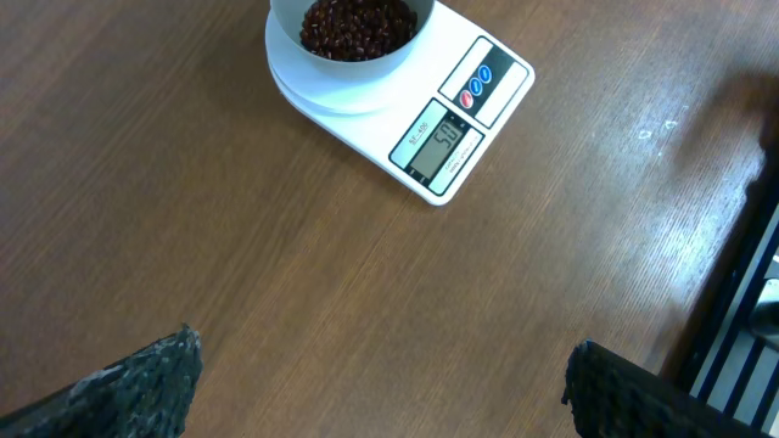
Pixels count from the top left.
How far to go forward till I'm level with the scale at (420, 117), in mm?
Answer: 264 mm in the pointing direction.
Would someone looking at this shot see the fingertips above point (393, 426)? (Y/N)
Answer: Y.
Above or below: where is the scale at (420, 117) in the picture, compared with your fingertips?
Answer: In the picture, the scale at (420, 117) is above the fingertips.
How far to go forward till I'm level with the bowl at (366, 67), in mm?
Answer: 234 mm in the pointing direction.
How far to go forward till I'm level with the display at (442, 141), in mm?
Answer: 255 mm in the pointing direction.
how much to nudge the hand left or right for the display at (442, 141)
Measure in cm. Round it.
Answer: Around 4 cm right.
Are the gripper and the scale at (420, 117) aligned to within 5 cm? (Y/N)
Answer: Y.
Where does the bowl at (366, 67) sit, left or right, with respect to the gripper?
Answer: Pretty sure it's left.
